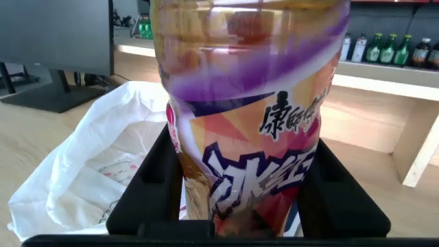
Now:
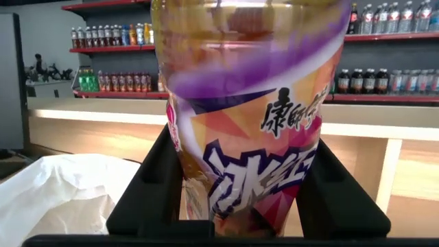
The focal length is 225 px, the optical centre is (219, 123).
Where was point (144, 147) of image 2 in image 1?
hidden
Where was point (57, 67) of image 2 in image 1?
[119, 13]
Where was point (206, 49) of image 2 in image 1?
moved
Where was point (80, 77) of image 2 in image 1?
[140, 24]
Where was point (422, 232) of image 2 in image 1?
out of view
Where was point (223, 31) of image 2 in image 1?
moved
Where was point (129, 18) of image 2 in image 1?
out of view
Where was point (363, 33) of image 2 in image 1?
out of view
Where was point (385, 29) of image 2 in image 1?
out of view
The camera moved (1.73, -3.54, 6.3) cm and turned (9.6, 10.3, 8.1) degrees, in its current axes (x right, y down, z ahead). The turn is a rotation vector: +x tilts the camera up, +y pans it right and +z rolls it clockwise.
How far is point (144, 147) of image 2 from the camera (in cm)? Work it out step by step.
In image 1: hidden, so can't triangulate
Estimated depth ≈ 61.3 cm
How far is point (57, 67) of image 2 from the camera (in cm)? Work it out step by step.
In image 1: (119, 13)
Lens distortion: small
Corrected for the turn = (119, 13) rotated by (-9.6, -10.3, -8.1) degrees = (61, 66)
Parallax in x = 61 - 57 = 4 px, too small to triangulate
Estimated depth ≈ 300.6 cm
